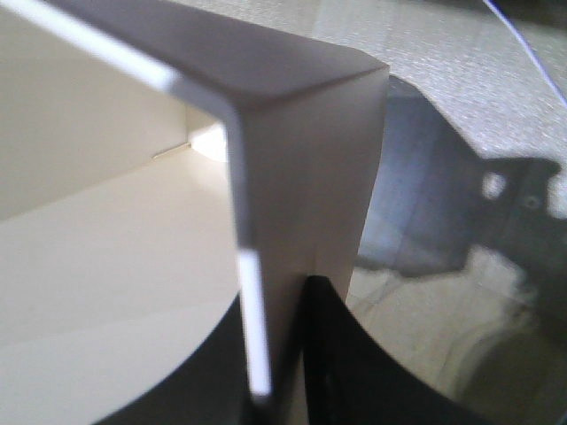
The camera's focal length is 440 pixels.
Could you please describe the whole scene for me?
A pale, thin-edged surface with a corner runs through the middle of the view, very close to the camera, with a plain light-coloured area to its left. To the right is a speckled grey surface with dark, blurry shapes and shadows on it. A dark, pointed shape, possibly part of the gripper, rises from the bottom edge.
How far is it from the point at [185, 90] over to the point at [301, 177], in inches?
1.7
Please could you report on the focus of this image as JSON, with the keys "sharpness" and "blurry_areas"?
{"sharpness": "soft overall", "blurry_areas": ["dark shape at the bottom", "dark shapes on the right"]}
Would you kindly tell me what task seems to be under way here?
The task isn't clear, but the camera is being held very close to a pale, thin-edged object.
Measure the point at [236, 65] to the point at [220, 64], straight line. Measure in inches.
0.2
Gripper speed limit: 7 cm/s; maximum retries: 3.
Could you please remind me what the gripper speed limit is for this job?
7 cm/s
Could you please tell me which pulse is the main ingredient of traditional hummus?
Chickpeas
